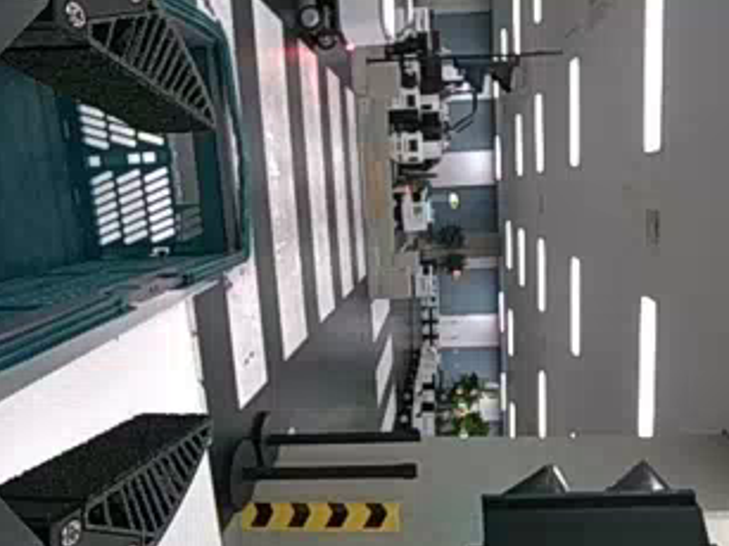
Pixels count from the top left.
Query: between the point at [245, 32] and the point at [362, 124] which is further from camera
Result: point at [362, 124]
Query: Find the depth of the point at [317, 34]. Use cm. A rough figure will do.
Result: 426
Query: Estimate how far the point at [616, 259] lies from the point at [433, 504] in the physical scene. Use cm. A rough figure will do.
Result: 330
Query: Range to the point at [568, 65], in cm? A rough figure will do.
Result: 618
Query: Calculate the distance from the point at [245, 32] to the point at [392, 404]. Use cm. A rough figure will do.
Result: 692
